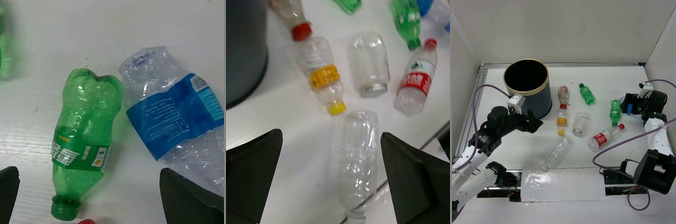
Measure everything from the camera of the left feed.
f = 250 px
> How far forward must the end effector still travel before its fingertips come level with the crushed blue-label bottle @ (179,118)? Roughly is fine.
Approx. 9 cm.
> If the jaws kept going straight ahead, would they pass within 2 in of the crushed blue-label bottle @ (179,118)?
No.
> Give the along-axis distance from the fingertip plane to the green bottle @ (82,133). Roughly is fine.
Approx. 7 cm.
